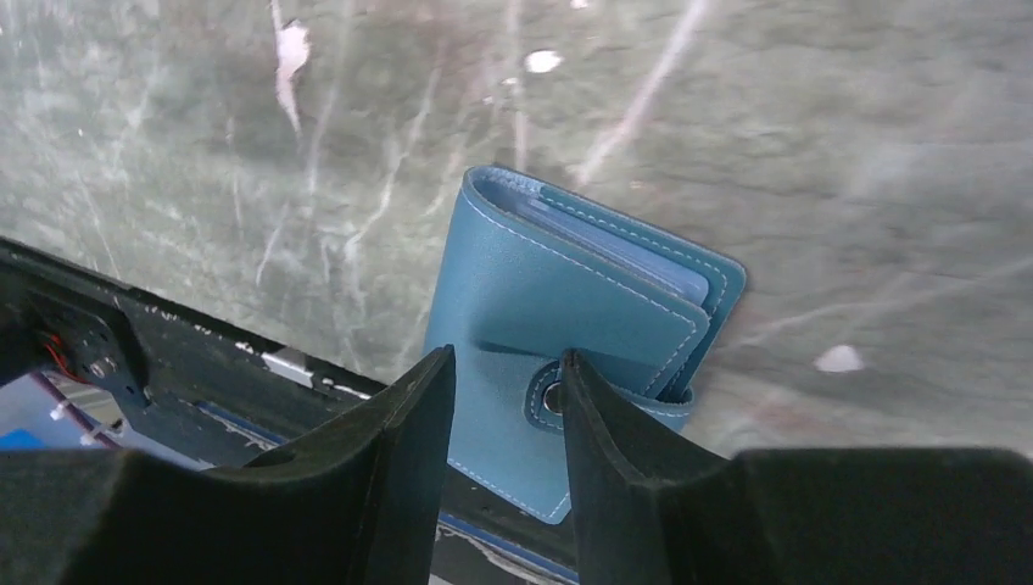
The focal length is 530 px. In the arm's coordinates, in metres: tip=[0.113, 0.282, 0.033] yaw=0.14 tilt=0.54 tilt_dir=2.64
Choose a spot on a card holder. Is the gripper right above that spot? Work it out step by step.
Card holder: at (564, 277)
Where the gripper would land: (512, 348)
Gap right in the picture ≈ 0.014 m
Gap up in the picture ≈ 0.025 m
Picture right, in the arm's axes = (cos(yaw), sin(yaw)) = (cos(0.14), sin(0.14)) = (0.990, 0.140)
Picture up, in the arm's axes = (-sin(yaw), cos(yaw)) = (-0.140, 0.990)
Move = gap right · picture right + gap up · picture up = 0.014 · (0.990, 0.140) + 0.025 · (-0.140, 0.990) = (0.010, 0.027) m
Target = tip + move = (0.113, 0.282) + (0.010, 0.027) = (0.123, 0.309) m
Distance to move = √(0.010² + 0.027²) = 0.029 m
Lined up (within 0.02 m)? 0.029 ≥ 0.02, so no
